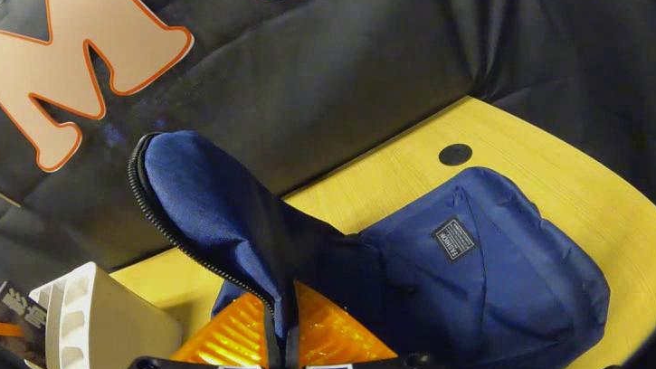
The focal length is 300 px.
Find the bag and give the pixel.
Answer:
(485, 281)

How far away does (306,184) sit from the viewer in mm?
525

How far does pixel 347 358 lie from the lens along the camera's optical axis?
84mm

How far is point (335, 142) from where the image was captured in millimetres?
492

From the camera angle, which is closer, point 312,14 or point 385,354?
point 385,354

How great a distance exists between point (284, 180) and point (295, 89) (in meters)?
0.182

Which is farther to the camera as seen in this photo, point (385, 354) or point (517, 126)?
point (517, 126)

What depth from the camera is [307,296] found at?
0.129m

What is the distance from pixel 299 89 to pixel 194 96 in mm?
158

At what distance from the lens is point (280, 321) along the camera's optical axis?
4.01 inches

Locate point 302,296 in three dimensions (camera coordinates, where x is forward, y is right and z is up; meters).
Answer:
(0.128, -0.010, -0.060)

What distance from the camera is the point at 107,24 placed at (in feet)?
0.832

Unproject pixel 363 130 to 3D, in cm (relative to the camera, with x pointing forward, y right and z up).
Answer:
(49.6, 6.3, 10.5)

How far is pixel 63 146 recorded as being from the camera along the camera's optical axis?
32.3cm

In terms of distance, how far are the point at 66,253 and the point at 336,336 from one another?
0.692m

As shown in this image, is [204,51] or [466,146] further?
[466,146]

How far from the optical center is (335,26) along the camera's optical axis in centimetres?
37.0

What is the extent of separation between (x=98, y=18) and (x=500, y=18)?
2.304 feet
